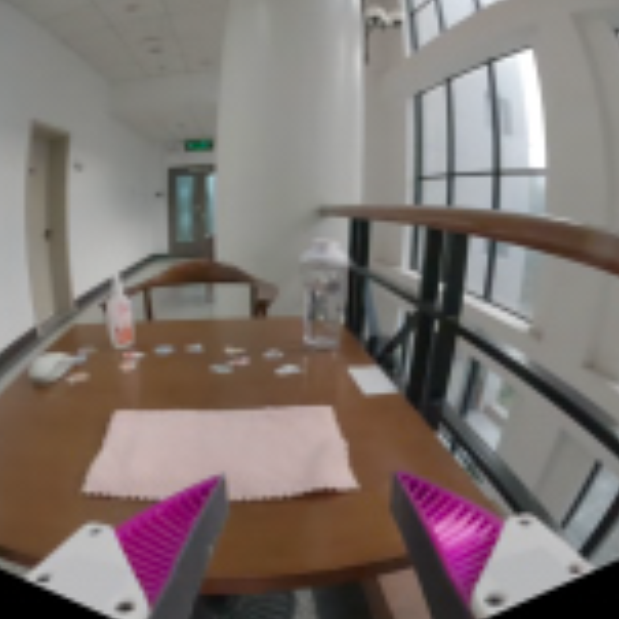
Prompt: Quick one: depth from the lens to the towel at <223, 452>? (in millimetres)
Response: Looks like 383 millimetres.

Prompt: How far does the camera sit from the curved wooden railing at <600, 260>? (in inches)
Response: The curved wooden railing at <600, 260> sits about 11.8 inches away.

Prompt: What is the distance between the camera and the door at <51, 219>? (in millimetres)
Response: It's about 3222 millimetres away.

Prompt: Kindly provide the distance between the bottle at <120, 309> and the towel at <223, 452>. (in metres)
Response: It comes to 0.435 metres.

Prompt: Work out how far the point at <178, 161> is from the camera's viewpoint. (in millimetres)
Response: 6787 millimetres or so.

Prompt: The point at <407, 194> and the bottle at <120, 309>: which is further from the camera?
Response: It would be the point at <407, 194>.

